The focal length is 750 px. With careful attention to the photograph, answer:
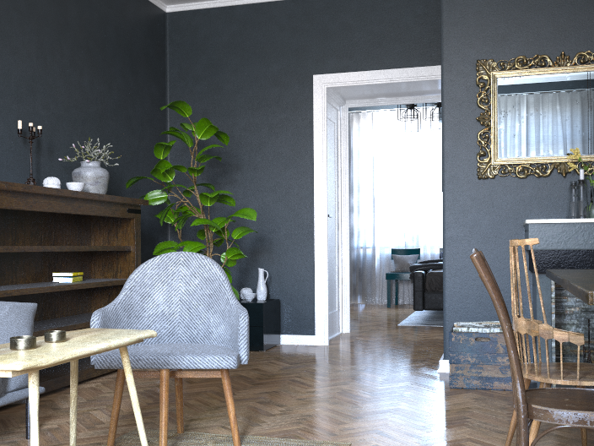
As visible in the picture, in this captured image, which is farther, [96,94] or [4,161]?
[96,94]

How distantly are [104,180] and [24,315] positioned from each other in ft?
6.07

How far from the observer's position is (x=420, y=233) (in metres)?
10.6

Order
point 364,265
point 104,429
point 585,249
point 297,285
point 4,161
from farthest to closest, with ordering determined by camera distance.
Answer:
point 364,265, point 297,285, point 4,161, point 585,249, point 104,429

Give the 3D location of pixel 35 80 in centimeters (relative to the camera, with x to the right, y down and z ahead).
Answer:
(-169, -92, 481)

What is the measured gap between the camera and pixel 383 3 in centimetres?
626

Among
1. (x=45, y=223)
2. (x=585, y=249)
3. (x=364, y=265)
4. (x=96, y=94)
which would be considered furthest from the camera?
(x=364, y=265)

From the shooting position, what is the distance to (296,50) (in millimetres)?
6439

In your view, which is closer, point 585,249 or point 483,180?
point 585,249

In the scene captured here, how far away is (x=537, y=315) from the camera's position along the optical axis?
168 inches

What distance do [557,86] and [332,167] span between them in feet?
8.45

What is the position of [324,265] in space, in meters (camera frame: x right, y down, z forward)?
(0.23, 0.36, 6.29)

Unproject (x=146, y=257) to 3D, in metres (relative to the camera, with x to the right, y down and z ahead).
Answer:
(-1.27, 0.29, 6.28)

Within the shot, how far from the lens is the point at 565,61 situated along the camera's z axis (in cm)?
476

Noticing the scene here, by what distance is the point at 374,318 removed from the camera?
8.67 m

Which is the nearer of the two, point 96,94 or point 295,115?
point 96,94

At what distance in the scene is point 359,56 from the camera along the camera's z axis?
629cm

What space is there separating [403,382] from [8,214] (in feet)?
8.49

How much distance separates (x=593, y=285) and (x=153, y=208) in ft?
16.4

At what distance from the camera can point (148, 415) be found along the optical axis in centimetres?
366

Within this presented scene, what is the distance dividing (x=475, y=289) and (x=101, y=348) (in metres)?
3.23

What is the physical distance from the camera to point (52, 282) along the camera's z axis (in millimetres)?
4727

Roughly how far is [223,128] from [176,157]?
1.65ft
